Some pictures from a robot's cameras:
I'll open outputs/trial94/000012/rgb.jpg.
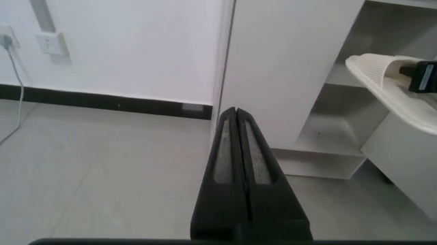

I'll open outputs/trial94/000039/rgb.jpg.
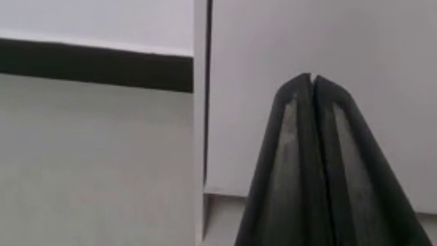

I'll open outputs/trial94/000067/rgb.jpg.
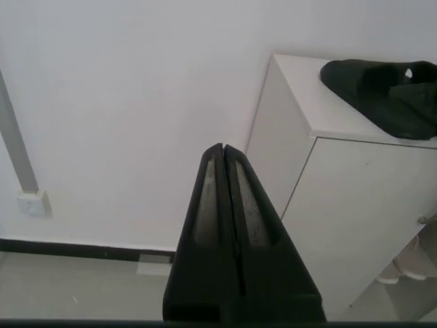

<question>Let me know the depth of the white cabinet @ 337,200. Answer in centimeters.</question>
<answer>32.2cm.</answer>
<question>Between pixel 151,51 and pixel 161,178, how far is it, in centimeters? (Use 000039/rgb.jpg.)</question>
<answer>12.8cm.</answer>
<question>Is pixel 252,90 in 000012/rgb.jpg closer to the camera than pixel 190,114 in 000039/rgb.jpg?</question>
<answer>Yes.</answer>
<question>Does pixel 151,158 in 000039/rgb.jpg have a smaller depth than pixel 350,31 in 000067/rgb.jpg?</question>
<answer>No.</answer>
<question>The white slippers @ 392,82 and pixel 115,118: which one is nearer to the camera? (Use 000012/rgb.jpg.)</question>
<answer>The white slippers @ 392,82.</answer>
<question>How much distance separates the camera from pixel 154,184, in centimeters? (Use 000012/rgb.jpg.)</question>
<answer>49.1cm.</answer>
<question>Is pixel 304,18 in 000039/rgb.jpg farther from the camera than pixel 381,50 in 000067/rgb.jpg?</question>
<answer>No.</answer>
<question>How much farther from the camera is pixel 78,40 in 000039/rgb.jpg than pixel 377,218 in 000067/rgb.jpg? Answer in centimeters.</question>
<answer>17.7cm.</answer>
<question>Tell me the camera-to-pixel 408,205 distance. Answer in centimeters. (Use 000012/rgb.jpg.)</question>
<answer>53.9cm.</answer>
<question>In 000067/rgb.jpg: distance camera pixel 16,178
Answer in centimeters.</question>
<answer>52.1cm.</answer>
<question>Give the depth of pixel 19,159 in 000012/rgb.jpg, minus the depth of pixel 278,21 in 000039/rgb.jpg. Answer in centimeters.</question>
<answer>23.8cm.</answer>
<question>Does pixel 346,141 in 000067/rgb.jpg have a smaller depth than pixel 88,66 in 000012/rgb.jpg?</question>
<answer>Yes.</answer>
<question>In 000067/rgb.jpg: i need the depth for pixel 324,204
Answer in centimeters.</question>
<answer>32.3cm.</answer>
